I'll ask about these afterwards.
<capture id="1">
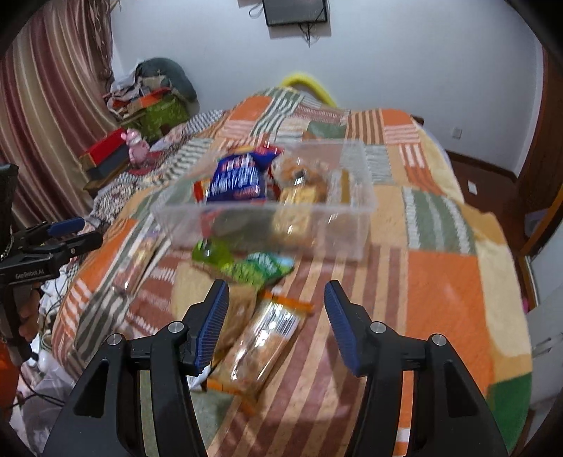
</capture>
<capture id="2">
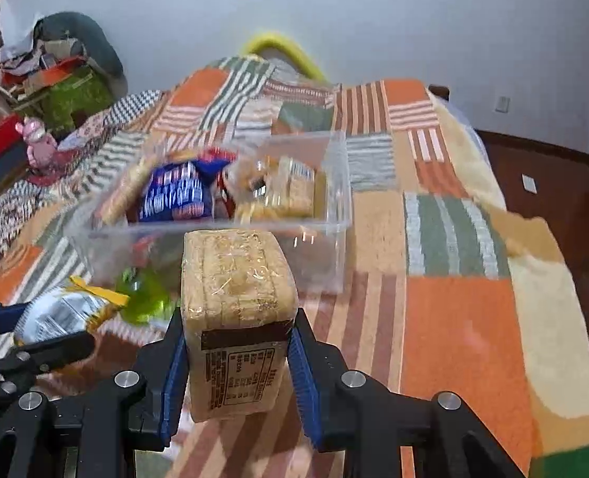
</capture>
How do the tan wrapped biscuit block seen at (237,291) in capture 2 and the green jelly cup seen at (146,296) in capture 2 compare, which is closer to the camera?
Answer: tan wrapped biscuit block
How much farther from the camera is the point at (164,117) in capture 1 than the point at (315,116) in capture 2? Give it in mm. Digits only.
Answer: 699
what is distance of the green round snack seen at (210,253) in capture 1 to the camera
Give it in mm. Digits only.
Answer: 224
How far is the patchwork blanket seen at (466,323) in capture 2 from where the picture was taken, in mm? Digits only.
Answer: 217
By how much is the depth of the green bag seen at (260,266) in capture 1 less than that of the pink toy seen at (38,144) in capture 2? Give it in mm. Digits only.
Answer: 635
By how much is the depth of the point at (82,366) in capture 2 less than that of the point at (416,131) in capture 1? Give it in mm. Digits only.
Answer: 258
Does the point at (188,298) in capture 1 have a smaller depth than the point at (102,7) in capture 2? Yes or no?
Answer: Yes
